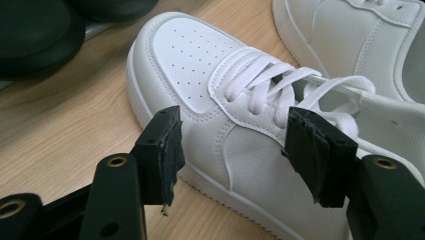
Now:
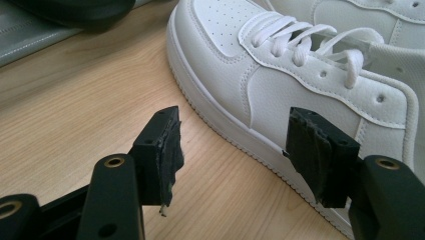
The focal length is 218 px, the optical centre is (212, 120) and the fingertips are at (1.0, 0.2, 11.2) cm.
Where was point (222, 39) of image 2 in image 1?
[189, 90]
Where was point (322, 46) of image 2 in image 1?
[306, 97]
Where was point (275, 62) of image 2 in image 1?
[253, 121]
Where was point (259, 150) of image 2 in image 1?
[242, 208]
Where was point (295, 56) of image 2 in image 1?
[276, 116]
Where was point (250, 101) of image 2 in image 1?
[227, 165]
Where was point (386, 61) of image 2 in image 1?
[379, 113]
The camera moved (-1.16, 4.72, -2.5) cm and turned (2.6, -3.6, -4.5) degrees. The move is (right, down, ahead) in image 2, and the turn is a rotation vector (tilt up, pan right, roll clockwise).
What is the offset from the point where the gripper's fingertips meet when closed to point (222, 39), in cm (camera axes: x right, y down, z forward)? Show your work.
Same point in image 1: (189, 90)
Lens distortion: small
Corrected for the turn = (189, 90) rotated by (-2.6, 3.6, 4.5) degrees = (205, 99)
Shift in y = 99 − 39 = 60 px
Pixels from centre = 99 − 120 = -21 px
Depth = (focal length × move down − pixels from centre × move ahead) ÷ shift = (218 × 4.72 − (-21) × (-2.5)) ÷ 60 = (1028.96 − 52.5) ÷ 60 = 976.46 ÷ 60 = 16.3 cm
Right of the camera = (x − centre x) × depth ÷ focal length = (222 − 212) × 16.3 ÷ 218 = 0.7 cm
Down from the camera = (y − centre y) × depth ÷ focal length = (39 − 120) × 16.3 ÷ 218 = -6.1 cm
From the fingertips = (right, down, depth) − fingertips = (0.7, -6.1, 16.3) − (1.0, 0.2, 11.2) = (-0.3, -6.3, 5.1) cm
Between the fingers? no
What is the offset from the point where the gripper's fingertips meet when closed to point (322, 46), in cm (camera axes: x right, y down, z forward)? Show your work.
Same point in image 1: (306, 97)
Lens distortion: small
Corrected for the turn = (306, 97) rotated by (-2.6, 3.6, 4.5) degrees = (324, 115)
Shift in y = 115 − 46 = 69 px
Pixels from centre = 115 − 120 = -5 px
Depth = (focal length × move down − pixels from centre × move ahead) ÷ shift = (218 × 4.72 − (-5) × (-2.5)) ÷ 69 = (1028.96 − 12.5) ÷ 69 = 1016.46 ÷ 69 = 14.7 cm
Right of the camera = (x − centre x) × depth ÷ focal length = (322 − 212) × 14.7 ÷ 218 = 7.4 cm
Down from the camera = (y − centre y) × depth ÷ focal length = (46 − 120) × 14.7 ÷ 218 = -5.0 cm
From the fingertips = (right, down, depth) − fingertips = (7.4, -5.0, 14.7) − (1.0, 0.2, 11.2) = (6.4, -5.2, 3.5) cm
Between the fingers? no
